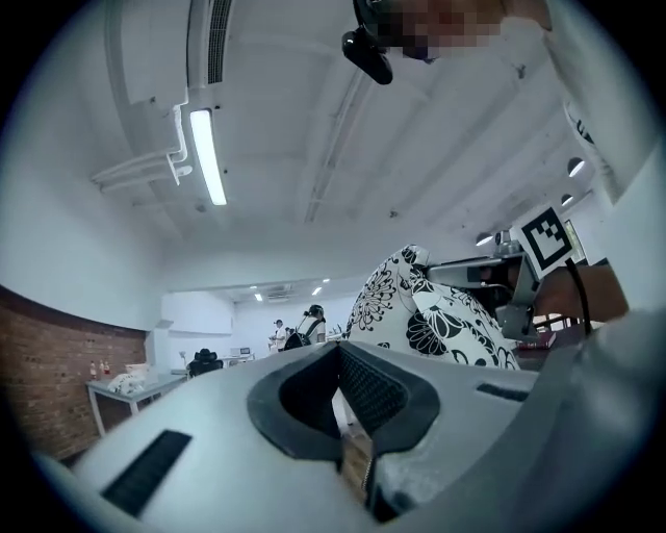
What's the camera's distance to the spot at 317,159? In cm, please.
Close to 206.0cm.
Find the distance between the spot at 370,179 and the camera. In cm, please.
The spot at 370,179 sits about 273.2cm away.
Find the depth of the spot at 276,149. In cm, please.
Its depth is about 175.5cm.
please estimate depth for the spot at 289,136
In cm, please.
It's roughly 164.7cm from the lens.
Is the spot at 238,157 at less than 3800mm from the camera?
Yes
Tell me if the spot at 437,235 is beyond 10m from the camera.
No
